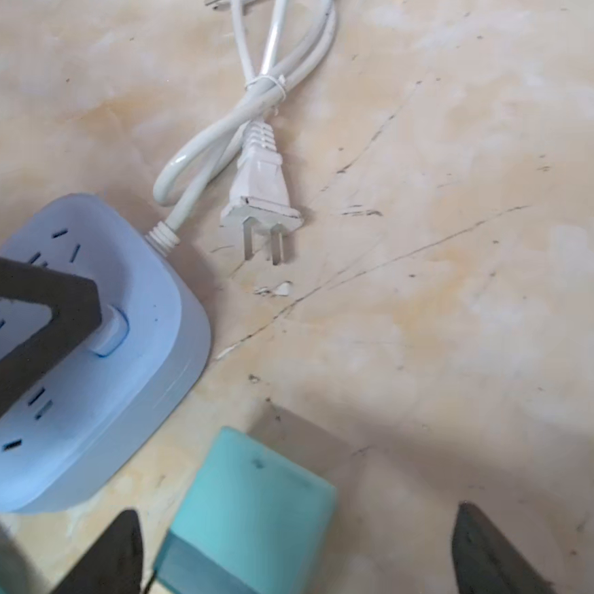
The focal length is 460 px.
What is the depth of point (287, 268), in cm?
19.0
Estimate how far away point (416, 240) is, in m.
0.180
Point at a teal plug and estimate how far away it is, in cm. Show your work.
Pixel: (252, 514)
Edge pixels: (179, 508), (310, 576)
Size in the image = √((310 − 179)² + (576 − 508)²) = 148 px
True size ≈ 4.2 cm
Depth = focal length × true size ÷ size in the image = 460 × 4.2 ÷ 148 = 13.1 cm
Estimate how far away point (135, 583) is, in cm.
9.5
